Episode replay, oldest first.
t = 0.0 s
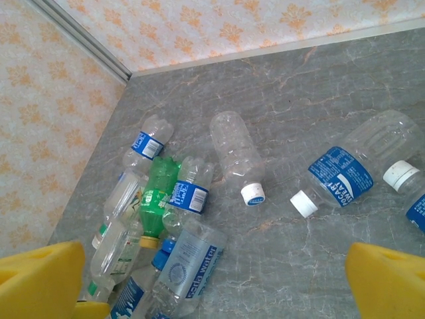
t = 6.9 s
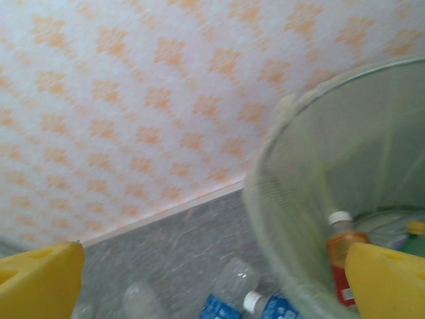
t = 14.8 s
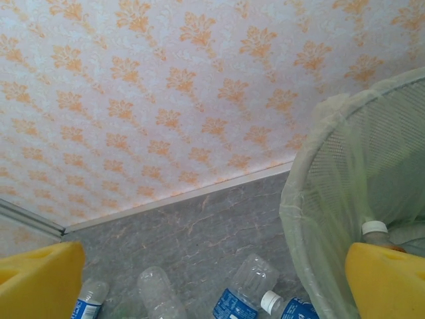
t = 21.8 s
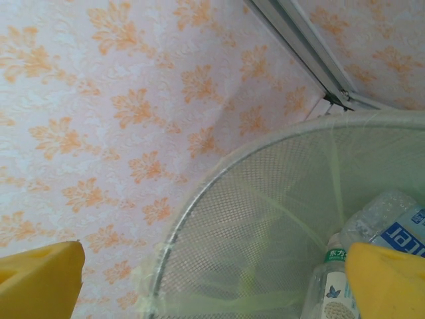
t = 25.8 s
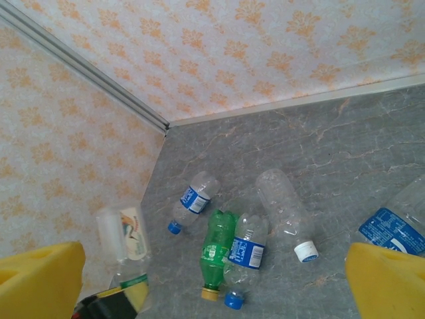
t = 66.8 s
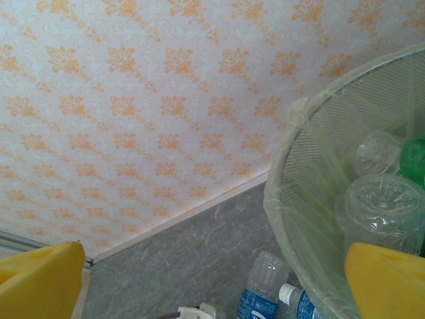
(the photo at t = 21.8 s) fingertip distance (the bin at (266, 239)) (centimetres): 17.4
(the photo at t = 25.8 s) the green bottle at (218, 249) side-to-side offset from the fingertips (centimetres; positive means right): 0.5
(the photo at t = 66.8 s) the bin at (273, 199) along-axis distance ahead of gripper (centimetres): 14.1
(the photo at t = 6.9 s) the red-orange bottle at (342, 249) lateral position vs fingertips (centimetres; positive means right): 17.1
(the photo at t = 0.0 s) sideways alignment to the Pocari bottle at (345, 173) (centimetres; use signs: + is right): 14.7
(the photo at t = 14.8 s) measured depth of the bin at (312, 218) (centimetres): 21.7
